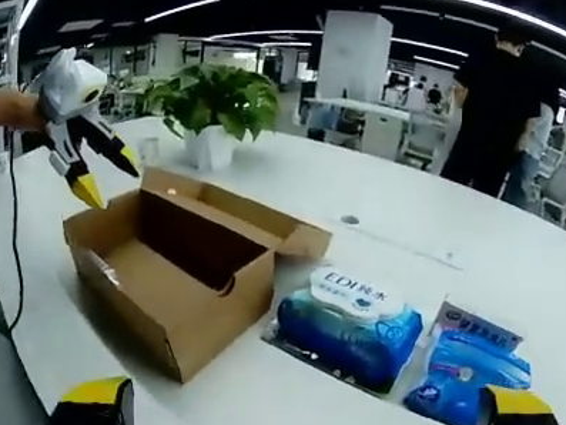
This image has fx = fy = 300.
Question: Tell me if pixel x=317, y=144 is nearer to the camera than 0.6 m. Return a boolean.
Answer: False

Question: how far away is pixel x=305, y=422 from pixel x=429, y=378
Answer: 0.128 m.

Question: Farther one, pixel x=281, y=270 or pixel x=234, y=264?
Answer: Pixel x=281, y=270.

